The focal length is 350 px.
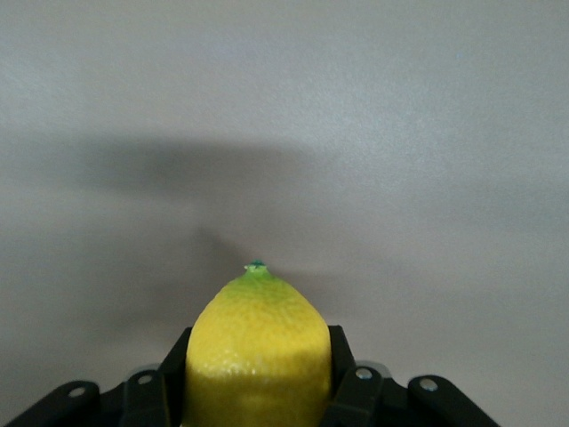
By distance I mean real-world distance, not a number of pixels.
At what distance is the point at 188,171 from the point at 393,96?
126 mm

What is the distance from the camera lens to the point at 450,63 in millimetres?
192

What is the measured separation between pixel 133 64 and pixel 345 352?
0.604 feet

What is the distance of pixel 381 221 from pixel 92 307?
0.624ft

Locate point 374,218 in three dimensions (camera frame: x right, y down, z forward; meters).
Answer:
(0.053, 0.002, 0.209)

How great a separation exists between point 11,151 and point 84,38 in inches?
3.09

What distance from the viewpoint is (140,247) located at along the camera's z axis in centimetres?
21.0

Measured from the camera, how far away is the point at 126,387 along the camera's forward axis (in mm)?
109

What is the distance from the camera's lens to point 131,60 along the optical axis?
19.0 cm

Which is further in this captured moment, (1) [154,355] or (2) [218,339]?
(1) [154,355]

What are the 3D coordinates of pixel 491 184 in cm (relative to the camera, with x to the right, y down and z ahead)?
(12.3, -1.8, 20.6)

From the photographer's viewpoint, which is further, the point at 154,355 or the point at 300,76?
the point at 154,355

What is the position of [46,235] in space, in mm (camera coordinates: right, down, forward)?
(-147, 12, 208)

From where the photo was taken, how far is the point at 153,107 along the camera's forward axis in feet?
0.640

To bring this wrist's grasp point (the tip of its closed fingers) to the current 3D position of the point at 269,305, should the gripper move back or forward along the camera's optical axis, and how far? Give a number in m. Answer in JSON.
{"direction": "back", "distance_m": 0.034}

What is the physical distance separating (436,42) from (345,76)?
0.054 meters

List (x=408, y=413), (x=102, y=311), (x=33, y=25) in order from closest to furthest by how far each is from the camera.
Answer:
(x=408, y=413)
(x=33, y=25)
(x=102, y=311)

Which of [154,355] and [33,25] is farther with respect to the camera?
[154,355]

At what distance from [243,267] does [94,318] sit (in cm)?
10.2

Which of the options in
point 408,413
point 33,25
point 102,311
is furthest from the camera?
point 102,311

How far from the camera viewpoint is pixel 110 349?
22.3 cm

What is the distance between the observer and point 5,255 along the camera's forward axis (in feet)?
0.690

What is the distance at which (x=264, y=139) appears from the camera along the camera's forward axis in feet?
0.653

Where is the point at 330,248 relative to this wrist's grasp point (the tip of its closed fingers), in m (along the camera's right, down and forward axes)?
(0.038, -0.039, 0.048)

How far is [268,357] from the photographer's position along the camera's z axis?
0.114 metres

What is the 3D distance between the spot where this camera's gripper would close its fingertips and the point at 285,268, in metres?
0.058

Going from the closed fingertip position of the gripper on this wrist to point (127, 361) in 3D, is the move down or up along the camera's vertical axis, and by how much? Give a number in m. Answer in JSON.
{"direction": "down", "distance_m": 0.037}
